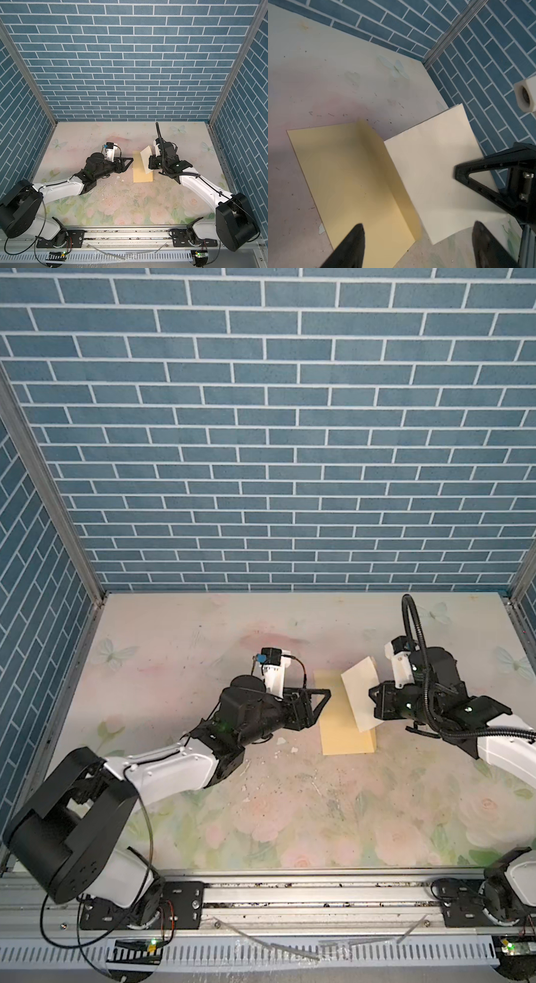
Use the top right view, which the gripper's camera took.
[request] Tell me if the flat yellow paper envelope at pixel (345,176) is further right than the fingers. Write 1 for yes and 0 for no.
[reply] 0
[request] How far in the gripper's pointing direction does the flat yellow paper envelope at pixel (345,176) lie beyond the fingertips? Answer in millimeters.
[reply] 139 millimeters
